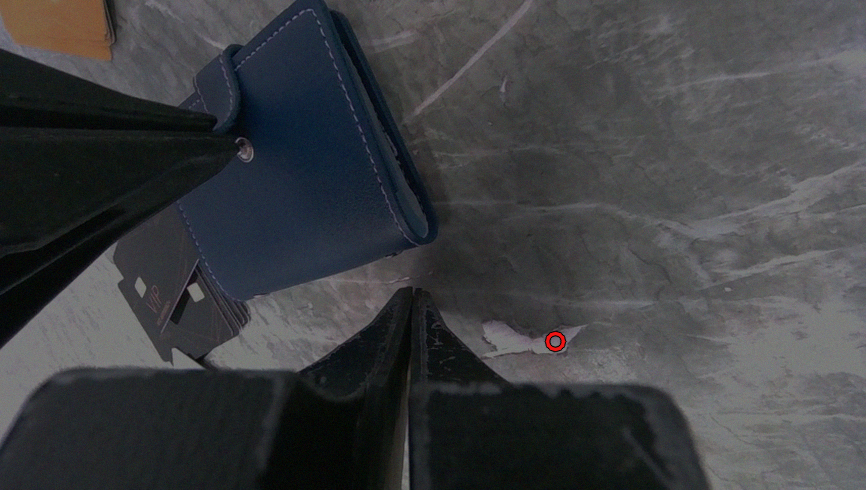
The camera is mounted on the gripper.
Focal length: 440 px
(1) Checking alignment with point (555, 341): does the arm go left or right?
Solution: right
